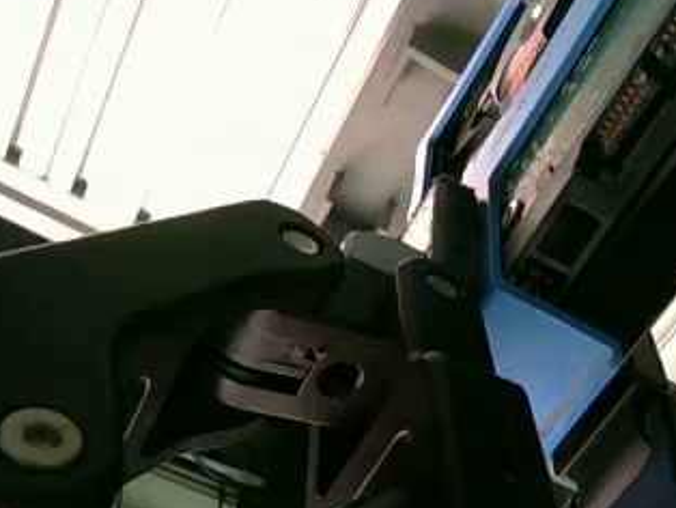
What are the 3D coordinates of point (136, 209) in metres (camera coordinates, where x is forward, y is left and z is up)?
(0.537, 0.118, 0.025)

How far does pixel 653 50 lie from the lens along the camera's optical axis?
119 millimetres

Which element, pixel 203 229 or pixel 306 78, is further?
pixel 306 78

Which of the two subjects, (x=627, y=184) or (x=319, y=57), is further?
(x=319, y=57)

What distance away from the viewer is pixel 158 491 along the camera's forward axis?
1.535m

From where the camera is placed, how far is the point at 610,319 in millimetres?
129

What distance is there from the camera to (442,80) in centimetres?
46.1

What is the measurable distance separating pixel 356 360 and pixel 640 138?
0.053 m

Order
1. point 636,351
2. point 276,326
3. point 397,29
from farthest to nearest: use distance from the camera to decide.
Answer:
point 397,29 → point 636,351 → point 276,326

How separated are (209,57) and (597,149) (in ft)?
1.276

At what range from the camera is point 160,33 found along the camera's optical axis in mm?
487

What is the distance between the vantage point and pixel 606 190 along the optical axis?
0.125 m

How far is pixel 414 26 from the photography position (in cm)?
45.7

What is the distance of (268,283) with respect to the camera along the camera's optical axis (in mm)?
104

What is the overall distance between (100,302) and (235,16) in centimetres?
40.6

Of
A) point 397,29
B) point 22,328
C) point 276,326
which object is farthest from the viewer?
point 397,29

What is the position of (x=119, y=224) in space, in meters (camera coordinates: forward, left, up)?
(0.558, 0.133, 0.017)

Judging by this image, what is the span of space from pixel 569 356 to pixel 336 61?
14.49 inches

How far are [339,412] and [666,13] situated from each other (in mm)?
72

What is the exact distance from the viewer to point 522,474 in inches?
3.38

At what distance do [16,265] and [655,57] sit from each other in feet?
0.284

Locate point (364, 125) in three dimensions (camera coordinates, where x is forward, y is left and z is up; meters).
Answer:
(0.481, -0.016, 0.070)

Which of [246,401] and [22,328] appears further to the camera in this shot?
[246,401]
